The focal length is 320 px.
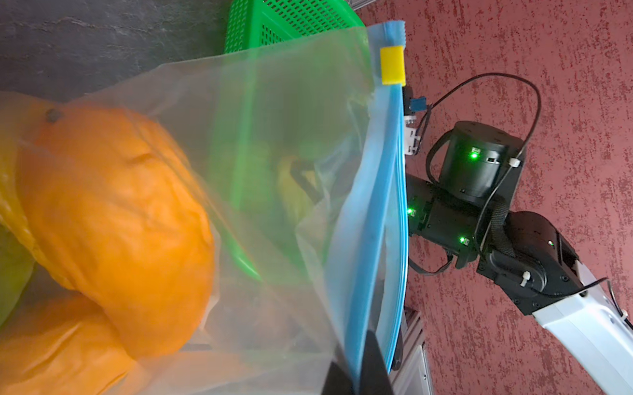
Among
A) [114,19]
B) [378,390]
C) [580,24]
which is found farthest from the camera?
[580,24]

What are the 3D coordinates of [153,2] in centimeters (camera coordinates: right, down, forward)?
(-16.8, -19.2, 34.5)

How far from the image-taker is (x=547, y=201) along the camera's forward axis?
589mm

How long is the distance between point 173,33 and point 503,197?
0.38 metres

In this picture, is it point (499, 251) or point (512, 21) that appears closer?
point (499, 251)

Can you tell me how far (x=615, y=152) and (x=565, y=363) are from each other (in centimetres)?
41.0

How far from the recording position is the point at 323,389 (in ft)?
0.26

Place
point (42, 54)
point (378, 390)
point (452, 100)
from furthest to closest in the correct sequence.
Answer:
point (452, 100), point (42, 54), point (378, 390)

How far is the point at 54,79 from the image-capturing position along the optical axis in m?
0.28

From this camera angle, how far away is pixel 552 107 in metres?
0.55

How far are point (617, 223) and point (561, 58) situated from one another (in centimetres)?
29.9

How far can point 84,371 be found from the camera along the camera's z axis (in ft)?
0.68

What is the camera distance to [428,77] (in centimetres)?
67.3

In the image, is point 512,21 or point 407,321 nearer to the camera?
point 512,21

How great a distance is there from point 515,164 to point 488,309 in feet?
1.76

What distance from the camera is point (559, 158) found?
1.837 feet

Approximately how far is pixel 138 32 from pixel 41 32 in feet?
0.25

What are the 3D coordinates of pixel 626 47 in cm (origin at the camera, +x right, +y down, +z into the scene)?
(52.4, -23.5, 46.6)

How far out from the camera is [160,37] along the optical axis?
350 millimetres

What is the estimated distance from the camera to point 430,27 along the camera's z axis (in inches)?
25.49

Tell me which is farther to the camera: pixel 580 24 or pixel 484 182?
pixel 580 24

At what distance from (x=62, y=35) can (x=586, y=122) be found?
0.74 metres

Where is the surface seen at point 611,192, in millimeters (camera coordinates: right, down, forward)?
(530, -7, 523)
